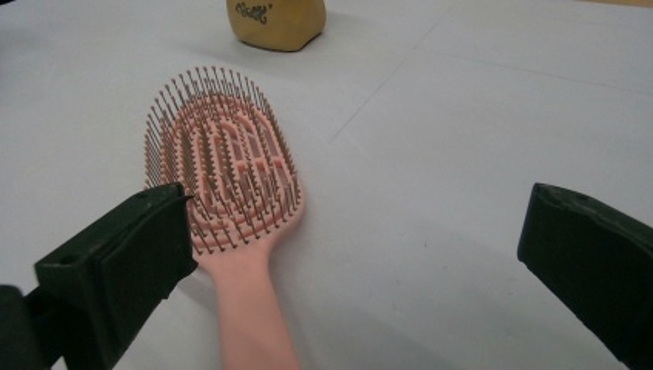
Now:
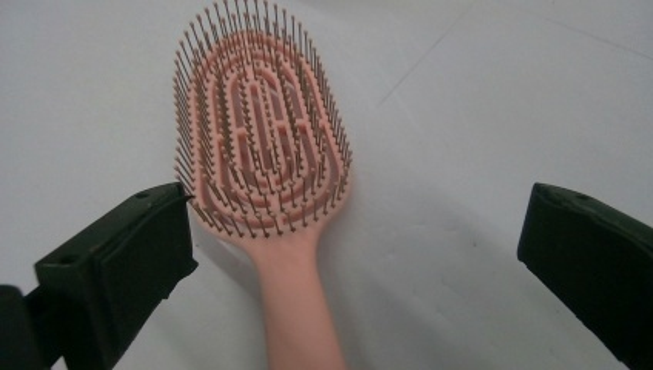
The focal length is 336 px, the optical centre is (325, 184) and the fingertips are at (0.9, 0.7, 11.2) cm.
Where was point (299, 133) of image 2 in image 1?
[256, 168]
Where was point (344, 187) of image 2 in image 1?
[296, 206]
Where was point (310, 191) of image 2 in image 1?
[263, 213]
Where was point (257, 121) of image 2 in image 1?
[219, 163]
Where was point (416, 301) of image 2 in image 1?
[372, 302]
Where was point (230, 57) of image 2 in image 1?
[195, 117]
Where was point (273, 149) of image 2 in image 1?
[232, 184]
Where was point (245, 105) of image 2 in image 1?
[209, 152]
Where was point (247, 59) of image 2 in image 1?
[210, 116]
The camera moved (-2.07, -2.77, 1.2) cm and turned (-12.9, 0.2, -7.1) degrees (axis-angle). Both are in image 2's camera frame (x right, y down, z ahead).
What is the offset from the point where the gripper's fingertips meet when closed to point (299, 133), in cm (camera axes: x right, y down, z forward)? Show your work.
In image 1: (256, 168)
Lens distortion: small
Corrected for the turn = (256, 168) rotated by (12.9, -0.2, 7.1) degrees = (259, 81)
Shift in y = 81 - 133 = -52 px
Pixels from centre = 81 - 184 = -103 px
Depth = (focal length · move down - pixels from centre · move ahead) / shift = (336 · (-2.77) - (-103) · 1.2) / (-52) = (-930.72 - (-123.6)) / (-52) = -807.12 / (-52) = 15.5 cm
Right of the camera = (x - centre x) · depth / focal length = (299 - 325) · 15.5 / 336 = -1.2 cm
Down from the camera = (y - centre y) · depth / focal length = (133 - 184) · 15.5 / 336 = -2.4 cm
From the fingertips = (right, down, depth) - fingertips = (-1.2, -2.4, 15.5) - (0.9, 0.7, 11.2) = (-2.1, -3.1, 4.3) cm
Between the fingers? no
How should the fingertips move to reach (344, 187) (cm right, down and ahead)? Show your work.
In image 1: (296, 206)
Lens distortion: small
Corrected for the turn = (296, 206) rotated by (12.9, -0.2, 7.1) degrees = (297, 126)
Shift in y = 126 - 187 = -61 px
Pixels from centre = 126 - 184 = -58 px
Depth = (focal length · move down - pixels from centre · move ahead) / shift = (336 · (-2.77) - (-58) · 1.2) / (-61) = (-930.72 - (-69.6)) / (-61) = -861.12 / (-61) = 14.1 cm
Right of the camera = (x - centre x) · depth / focal length = (344 - 325) · 14.1 / 336 = 0.8 cm
Down from the camera = (y - centre y) · depth / focal length = (187 - 184) · 14.1 / 336 = 0.1 cm
From the fingertips = (right, down, depth) - fingertips = (0.8, 0.1, 14.1) - (0.9, 0.7, 11.2) = (-0.1, -0.6, 2.9) cm
Between the fingers? no
